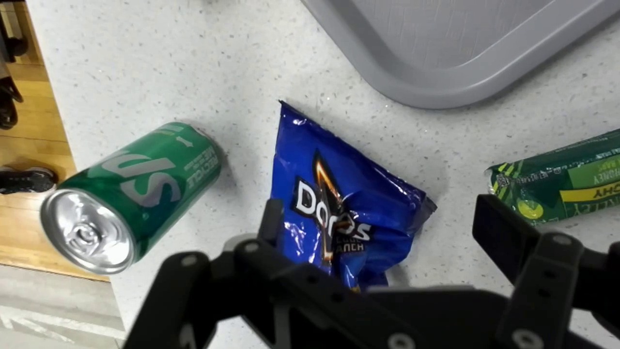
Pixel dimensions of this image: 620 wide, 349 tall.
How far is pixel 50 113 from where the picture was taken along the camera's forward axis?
136.7 centimetres

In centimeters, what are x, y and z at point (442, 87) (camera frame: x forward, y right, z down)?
(20.4, 7.4, -4.8)

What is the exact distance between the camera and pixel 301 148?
0.724ft

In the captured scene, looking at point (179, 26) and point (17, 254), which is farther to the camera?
point (17, 254)

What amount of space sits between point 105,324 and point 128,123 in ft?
6.621

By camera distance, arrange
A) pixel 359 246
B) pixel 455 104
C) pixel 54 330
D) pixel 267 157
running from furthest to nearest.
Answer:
pixel 54 330 → pixel 267 157 → pixel 359 246 → pixel 455 104

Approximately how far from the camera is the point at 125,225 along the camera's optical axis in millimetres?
174

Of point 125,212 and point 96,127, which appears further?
point 96,127

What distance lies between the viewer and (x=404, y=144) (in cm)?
23.7

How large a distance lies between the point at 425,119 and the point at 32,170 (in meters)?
1.767

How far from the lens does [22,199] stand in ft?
5.274

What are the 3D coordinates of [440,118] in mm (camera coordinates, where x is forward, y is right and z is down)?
(225, 81, -33)

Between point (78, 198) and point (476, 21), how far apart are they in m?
0.230

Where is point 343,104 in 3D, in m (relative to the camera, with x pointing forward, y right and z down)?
(0.234, 0.020, -0.044)

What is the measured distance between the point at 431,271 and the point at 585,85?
0.160 m

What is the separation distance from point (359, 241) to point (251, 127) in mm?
110

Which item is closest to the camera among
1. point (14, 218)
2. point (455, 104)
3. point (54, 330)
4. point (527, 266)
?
point (527, 266)

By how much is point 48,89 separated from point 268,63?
146.9cm

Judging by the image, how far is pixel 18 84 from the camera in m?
1.336

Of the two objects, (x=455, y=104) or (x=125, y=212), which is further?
(x=455, y=104)

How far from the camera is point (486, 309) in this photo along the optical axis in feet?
0.285

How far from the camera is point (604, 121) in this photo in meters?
0.207

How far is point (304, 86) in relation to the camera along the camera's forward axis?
23.4cm
